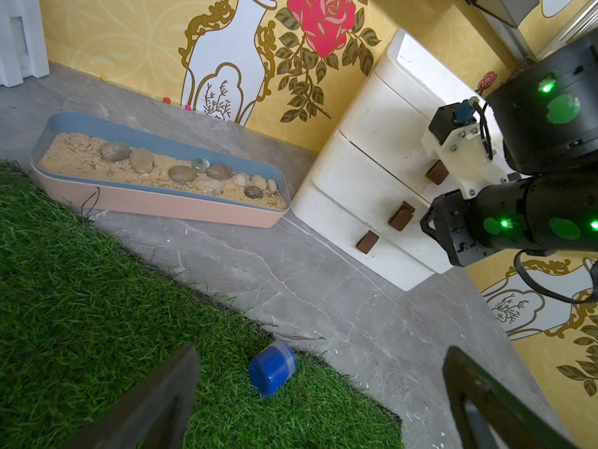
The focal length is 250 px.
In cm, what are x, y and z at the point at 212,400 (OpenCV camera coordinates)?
(-7.0, 13.6, 21.7)

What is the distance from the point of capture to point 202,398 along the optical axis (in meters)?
0.215

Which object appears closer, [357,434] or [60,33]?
[357,434]

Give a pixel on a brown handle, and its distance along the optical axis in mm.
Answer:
(401,215), 358 mm

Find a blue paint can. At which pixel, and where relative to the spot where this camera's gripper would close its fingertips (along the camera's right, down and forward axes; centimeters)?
(272, 368), offset (-3.0, 7.2, 13.3)

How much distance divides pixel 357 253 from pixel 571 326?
52.1cm

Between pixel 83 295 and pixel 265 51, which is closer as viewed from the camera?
pixel 83 295

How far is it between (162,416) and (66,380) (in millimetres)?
158

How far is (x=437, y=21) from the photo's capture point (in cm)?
47.0

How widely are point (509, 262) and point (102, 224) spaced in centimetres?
82.4

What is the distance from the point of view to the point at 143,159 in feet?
0.978

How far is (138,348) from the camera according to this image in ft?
0.707

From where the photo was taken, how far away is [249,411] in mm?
225

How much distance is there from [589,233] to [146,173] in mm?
402

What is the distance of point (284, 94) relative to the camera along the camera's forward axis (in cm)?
50.8

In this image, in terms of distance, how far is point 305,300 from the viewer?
1.102 ft

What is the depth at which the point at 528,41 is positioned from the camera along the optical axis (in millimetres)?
536

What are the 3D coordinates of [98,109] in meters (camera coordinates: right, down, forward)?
(-0.269, -0.146, 0.355)

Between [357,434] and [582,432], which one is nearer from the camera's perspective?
[357,434]
